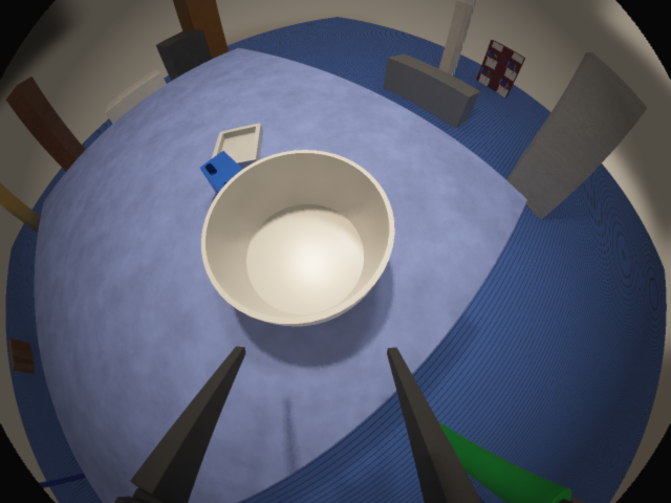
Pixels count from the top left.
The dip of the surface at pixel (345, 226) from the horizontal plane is 1°.
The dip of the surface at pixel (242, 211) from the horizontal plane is 80°.
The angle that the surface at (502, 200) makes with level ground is 0°.
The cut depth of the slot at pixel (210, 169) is 0.02 m.
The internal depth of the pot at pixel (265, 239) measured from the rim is 0.09 m.
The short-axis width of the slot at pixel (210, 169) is 0.01 m.
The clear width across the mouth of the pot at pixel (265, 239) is 0.18 m.
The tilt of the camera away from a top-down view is 23°.
